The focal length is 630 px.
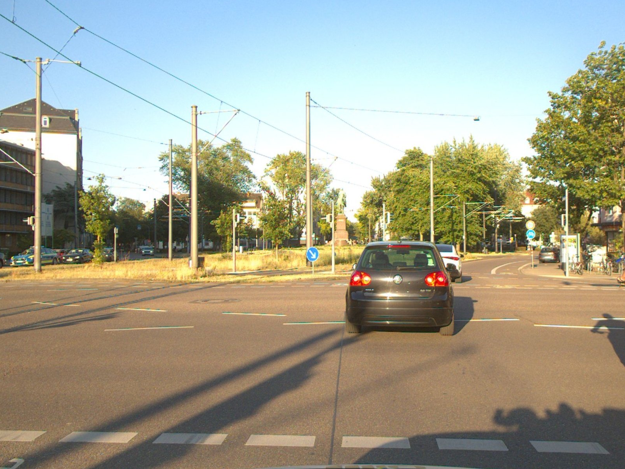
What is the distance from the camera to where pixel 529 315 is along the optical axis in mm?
12479

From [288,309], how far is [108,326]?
396 cm

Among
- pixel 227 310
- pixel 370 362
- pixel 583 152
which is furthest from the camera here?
pixel 583 152

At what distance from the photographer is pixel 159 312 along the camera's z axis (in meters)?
13.9

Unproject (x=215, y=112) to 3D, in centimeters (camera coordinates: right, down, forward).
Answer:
(-426, -514, 2807)

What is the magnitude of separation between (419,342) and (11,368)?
5368 mm

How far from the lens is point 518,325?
11.0 m

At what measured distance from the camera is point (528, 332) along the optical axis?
402 inches

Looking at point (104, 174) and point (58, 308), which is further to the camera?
point (104, 174)

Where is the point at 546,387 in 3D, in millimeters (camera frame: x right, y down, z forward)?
(2413, 1508, 6407)

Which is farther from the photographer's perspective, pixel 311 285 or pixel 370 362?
pixel 311 285

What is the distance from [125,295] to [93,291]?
2026 mm

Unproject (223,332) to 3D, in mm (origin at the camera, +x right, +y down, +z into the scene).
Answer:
(-1450, 1536, 10424)

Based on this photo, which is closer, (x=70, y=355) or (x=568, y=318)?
(x=70, y=355)

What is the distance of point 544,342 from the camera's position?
9111 mm

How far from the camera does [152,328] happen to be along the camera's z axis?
11154 mm

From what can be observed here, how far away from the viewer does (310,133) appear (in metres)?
43.2

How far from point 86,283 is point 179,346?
635 inches

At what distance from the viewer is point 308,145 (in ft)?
141

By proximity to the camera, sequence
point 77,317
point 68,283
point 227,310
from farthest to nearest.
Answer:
point 68,283, point 227,310, point 77,317

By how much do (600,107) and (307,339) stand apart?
128ft

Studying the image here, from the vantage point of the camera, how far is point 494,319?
38.6 ft

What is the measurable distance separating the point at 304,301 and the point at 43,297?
783cm
